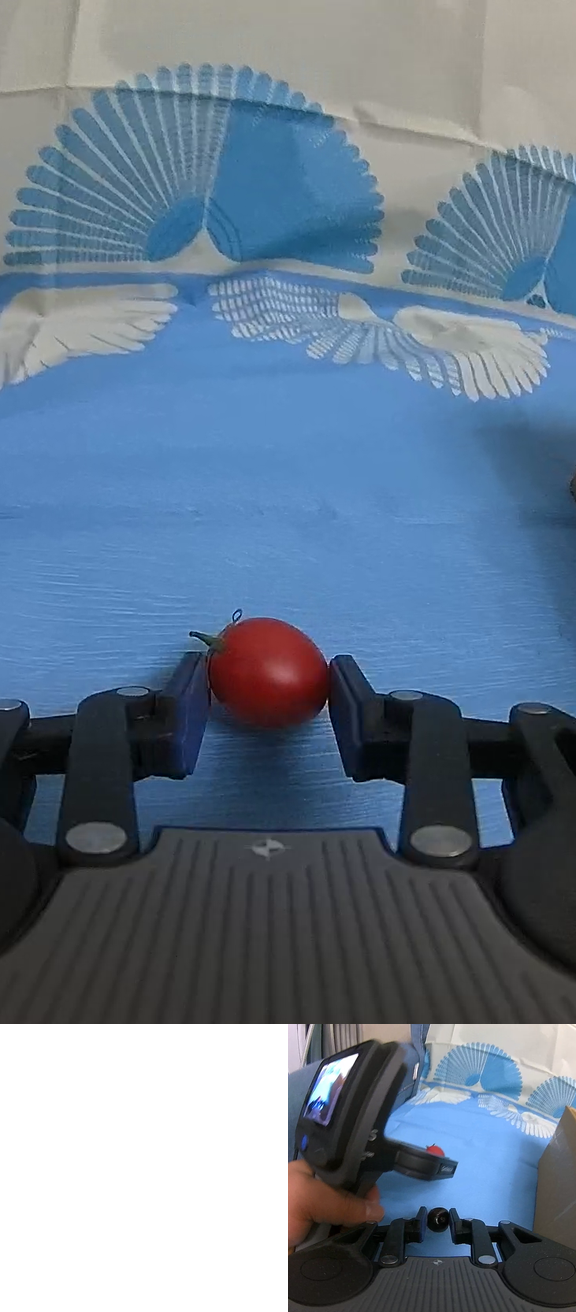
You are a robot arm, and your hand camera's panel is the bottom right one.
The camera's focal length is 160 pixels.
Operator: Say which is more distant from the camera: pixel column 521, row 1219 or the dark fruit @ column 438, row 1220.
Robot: Pixel column 521, row 1219.
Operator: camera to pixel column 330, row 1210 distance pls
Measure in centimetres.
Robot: 9.0 cm.
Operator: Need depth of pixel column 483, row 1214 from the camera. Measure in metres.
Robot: Depth: 0.215 m.
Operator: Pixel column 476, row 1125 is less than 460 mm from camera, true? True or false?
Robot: True.
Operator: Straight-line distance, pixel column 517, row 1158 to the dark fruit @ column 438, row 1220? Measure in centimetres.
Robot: ~24.4 cm
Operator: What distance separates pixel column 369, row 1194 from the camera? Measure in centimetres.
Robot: Roughly 13.7 cm from the viewpoint.
